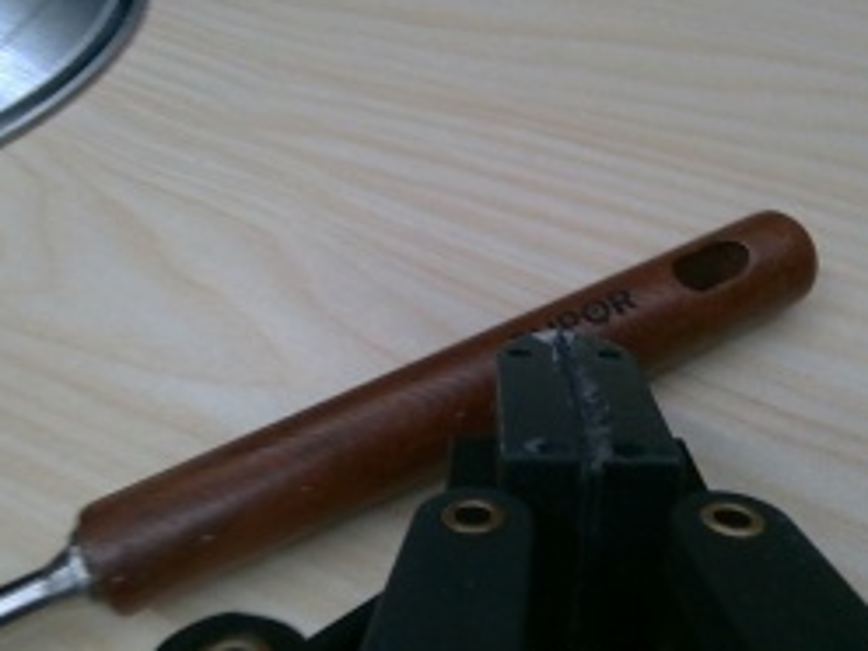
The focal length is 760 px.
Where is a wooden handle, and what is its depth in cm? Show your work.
Pixel: (355, 449)
Edge pixels: (88, 567), (811, 246)
Size in the image = √((811 − 88)² + (567 − 246)²) = 791 px
Physical size ≈ 12.5 cm
Depth = focal length × physical size / size in the image = 760 × 12.5 / 791 = 12.0 cm
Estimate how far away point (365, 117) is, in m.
0.181
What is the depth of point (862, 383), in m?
0.133
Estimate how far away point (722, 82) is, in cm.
18.2
